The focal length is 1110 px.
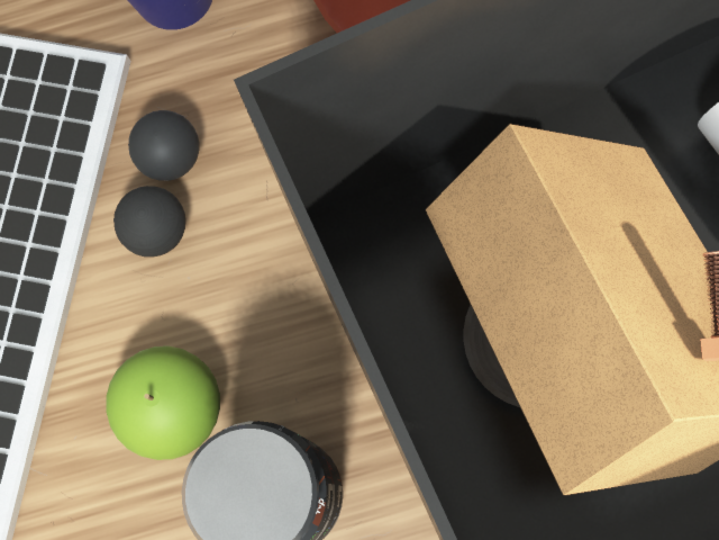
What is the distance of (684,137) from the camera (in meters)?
0.635

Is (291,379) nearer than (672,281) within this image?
No

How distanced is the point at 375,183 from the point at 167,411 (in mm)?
171

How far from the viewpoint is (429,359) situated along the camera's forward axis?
0.617 metres

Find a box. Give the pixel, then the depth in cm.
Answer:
(589, 304), 47.4 cm

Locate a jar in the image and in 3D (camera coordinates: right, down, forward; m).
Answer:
(261, 486), at (-0.042, 0.091, 0.470)

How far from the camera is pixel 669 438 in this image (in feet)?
1.520

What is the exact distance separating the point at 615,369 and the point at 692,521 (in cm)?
17.4

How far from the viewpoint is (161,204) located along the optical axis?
1.993ft

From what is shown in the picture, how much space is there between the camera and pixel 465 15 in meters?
0.453

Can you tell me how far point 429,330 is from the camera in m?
0.620

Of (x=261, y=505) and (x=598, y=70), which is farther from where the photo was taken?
(x=598, y=70)

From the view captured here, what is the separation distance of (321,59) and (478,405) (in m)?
0.250

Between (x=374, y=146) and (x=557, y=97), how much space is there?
0.124 m

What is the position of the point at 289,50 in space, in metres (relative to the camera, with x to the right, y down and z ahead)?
(-0.042, -0.130, 0.661)

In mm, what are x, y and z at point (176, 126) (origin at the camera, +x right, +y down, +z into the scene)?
(-101, -79, 617)

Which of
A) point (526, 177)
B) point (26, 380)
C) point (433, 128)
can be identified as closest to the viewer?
point (526, 177)

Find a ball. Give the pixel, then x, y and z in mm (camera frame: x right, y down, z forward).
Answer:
[149, 221], at (-114, -26, 603)

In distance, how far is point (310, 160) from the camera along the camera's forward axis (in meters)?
0.537

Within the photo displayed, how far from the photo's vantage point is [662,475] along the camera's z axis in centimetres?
52.3
